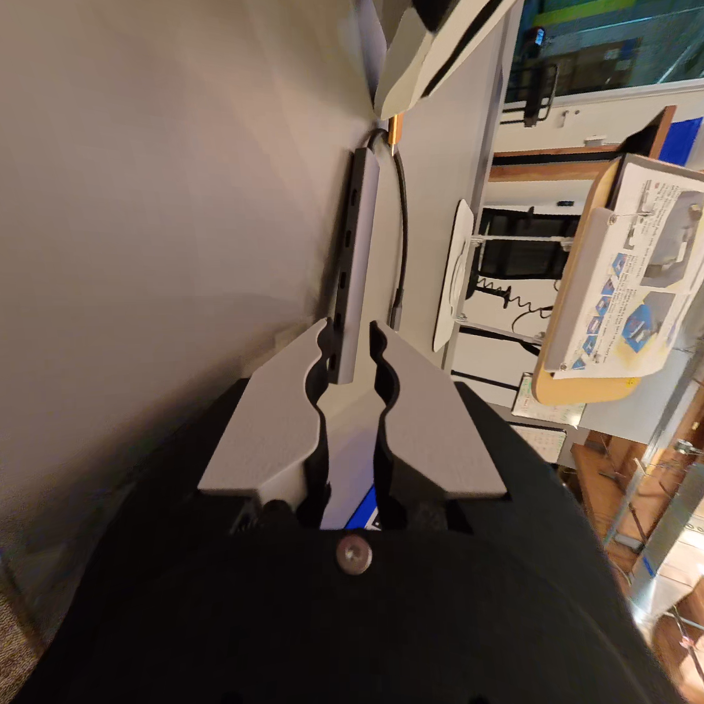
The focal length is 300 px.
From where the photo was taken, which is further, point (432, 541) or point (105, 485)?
point (105, 485)

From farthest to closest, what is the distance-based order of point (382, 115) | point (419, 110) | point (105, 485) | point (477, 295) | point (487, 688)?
point (477, 295)
point (419, 110)
point (382, 115)
point (105, 485)
point (487, 688)

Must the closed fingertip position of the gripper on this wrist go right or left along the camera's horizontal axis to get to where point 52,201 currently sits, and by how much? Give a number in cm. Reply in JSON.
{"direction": "left", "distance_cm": 6.2}

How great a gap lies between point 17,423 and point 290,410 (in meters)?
0.057

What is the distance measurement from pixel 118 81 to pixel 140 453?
3.70 inches

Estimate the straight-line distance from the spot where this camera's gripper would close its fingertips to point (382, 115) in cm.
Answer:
11.4

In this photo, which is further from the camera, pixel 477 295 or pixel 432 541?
pixel 477 295

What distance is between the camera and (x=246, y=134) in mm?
97

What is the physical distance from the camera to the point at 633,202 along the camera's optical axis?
37.2 centimetres

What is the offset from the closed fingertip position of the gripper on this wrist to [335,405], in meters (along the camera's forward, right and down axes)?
(0.048, -0.012, 0.052)

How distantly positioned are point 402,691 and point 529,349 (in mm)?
2436

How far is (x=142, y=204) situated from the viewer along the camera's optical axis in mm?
75

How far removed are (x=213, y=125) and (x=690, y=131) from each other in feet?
6.364

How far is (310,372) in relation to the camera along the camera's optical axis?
9.7cm

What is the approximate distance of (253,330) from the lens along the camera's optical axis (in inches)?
4.65

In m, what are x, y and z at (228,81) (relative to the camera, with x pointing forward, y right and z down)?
(0.088, -0.037, -0.081)

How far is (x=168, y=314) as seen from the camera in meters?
0.087

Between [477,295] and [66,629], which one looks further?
[477,295]

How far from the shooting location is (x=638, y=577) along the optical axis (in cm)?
313.6

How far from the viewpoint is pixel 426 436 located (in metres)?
0.076

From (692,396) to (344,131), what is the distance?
5.252 metres

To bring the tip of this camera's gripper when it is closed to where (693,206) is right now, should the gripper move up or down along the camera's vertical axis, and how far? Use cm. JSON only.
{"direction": "up", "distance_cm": 18.2}

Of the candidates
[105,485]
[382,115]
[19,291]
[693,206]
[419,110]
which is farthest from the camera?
[693,206]

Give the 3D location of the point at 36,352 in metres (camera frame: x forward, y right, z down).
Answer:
(0.063, -0.068, 0.000)

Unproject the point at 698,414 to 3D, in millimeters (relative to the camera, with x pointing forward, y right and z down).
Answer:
(3159, 3703, 669)

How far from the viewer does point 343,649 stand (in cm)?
4.0

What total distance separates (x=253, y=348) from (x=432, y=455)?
81 mm
